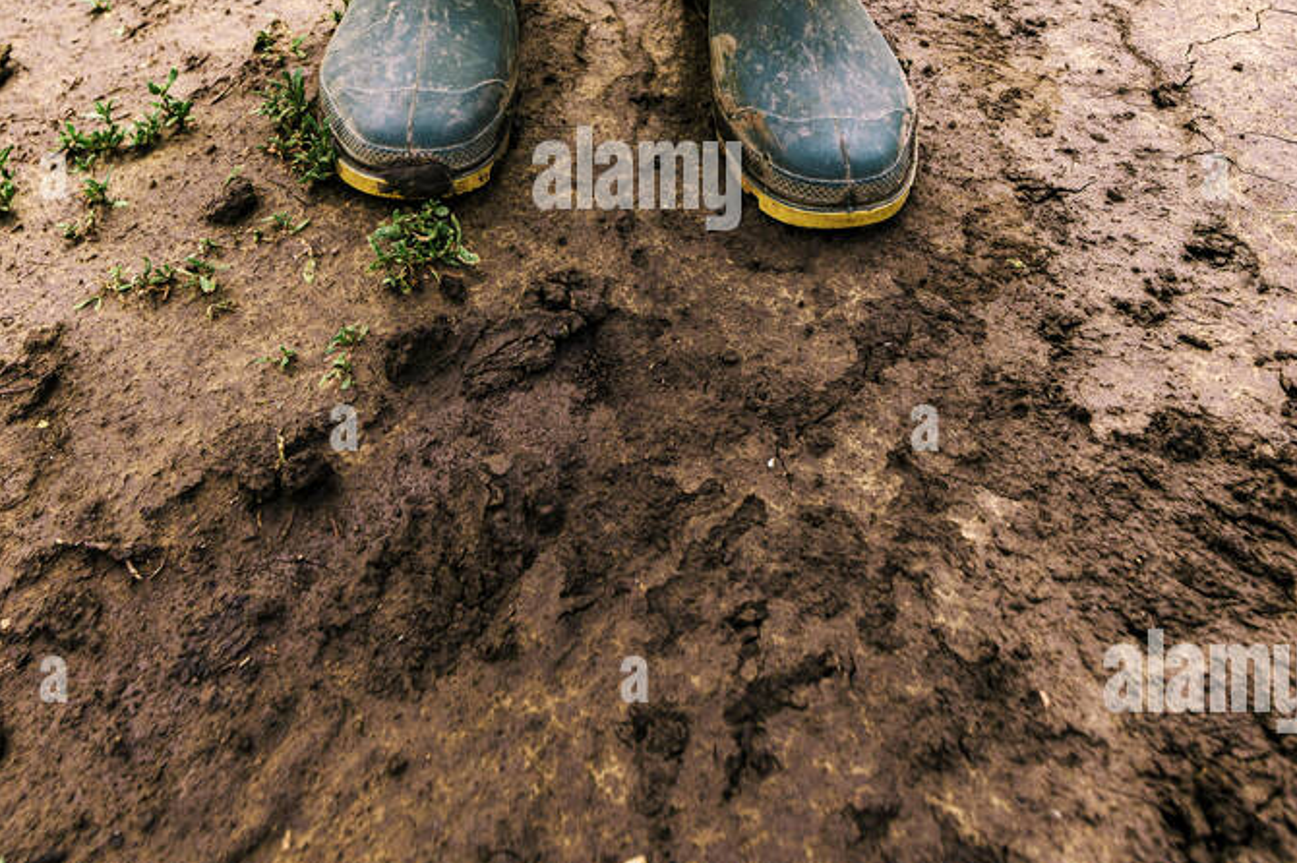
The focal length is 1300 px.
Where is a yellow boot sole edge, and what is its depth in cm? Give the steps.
Position in the image: (399, 192)
Opposite edges: (341, 182), (494, 175)
Span in the image = sqrt((494 - 341)^2 + (182 - 175)^2) = 153 px
Actual span: about 9.6 cm
Depth = focal length * actual span / span in the image = 1300 * 9.6 / 153 = 81.6 cm
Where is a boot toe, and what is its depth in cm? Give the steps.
Position in the image: (413, 128)
Opposite edges: (324, 117), (502, 138)
Span in the image = sqrt((502 - 324)^2 + (138 - 117)^2) = 179 px
Actual span: about 11.0 cm
Depth = focal length * actual span / span in the image = 1300 * 11.0 / 179 = 79.9 cm
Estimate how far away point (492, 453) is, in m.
0.693
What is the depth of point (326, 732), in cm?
60.1
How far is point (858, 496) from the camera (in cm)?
67.3
